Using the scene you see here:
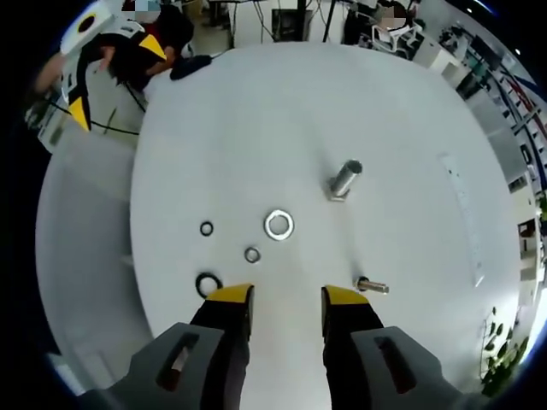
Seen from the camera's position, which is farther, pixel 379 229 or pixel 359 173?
pixel 379 229

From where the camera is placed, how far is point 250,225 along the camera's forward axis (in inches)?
8.13

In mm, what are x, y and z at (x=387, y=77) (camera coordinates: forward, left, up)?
(323, -288, 351)

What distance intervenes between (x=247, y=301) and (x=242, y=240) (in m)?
0.118

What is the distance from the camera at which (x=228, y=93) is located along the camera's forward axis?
10.73 inches

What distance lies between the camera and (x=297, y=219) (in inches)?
8.25

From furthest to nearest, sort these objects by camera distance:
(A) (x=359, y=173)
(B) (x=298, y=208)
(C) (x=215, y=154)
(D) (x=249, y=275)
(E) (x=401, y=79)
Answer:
(E) (x=401, y=79) → (C) (x=215, y=154) → (B) (x=298, y=208) → (D) (x=249, y=275) → (A) (x=359, y=173)

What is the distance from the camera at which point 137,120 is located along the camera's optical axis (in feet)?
0.869

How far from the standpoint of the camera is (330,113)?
0.858ft

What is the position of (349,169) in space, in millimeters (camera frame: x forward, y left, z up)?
(158, -66, 36)

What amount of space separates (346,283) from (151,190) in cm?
29.0

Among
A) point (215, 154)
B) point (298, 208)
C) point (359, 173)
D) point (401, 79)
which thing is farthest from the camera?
point (401, 79)

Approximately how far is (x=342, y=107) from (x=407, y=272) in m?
0.281

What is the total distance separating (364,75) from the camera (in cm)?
31.2

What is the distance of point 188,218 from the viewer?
0.682 ft

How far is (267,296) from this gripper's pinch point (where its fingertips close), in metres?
0.071

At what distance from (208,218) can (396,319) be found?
0.919 feet

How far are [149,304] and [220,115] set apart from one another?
30.4 centimetres

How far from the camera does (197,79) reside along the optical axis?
0.291 m

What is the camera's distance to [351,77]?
0.996 feet

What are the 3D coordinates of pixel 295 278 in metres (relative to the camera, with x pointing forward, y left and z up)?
(0.190, -0.017, -0.078)

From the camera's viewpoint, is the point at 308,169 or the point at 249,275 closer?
the point at 249,275

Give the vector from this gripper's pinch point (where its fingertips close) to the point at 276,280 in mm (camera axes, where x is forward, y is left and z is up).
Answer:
(64, 7, -18)

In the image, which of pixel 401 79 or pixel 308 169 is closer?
pixel 308 169

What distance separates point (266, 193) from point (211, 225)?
0.076 meters

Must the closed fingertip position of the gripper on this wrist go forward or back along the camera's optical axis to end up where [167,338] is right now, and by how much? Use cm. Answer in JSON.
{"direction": "back", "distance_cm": 7.7}

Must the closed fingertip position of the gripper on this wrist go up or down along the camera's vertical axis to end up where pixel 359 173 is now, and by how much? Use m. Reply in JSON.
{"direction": "up", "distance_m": 0.094}
